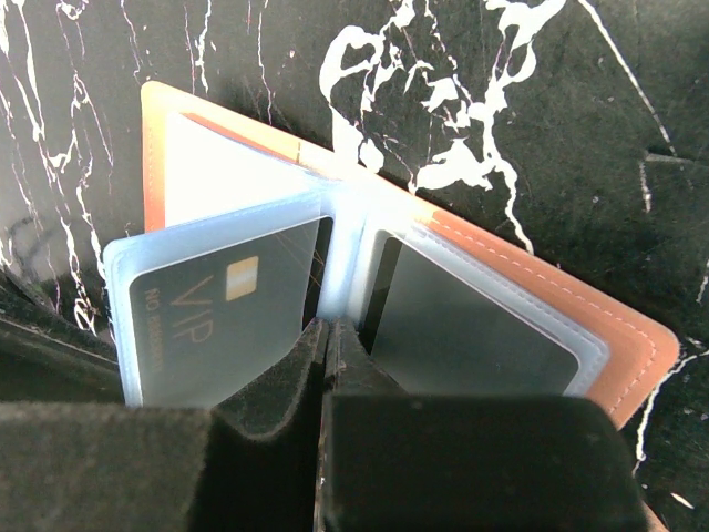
i need the depth for the spot at pixel [422, 329]

Roughly 123mm.

Camera-to-spot at pixel [466, 216] range?

Roughly 114mm.

Quick one: depth of the spot at pixel [10, 87]?

Roughly 252mm.

closest to cam between the spot at pixel [18, 198] and the spot at pixel [507, 267]?

The spot at pixel [507, 267].

How far is the spot at pixel [95, 389] from me, looking through this camera?

Roughly 123mm.

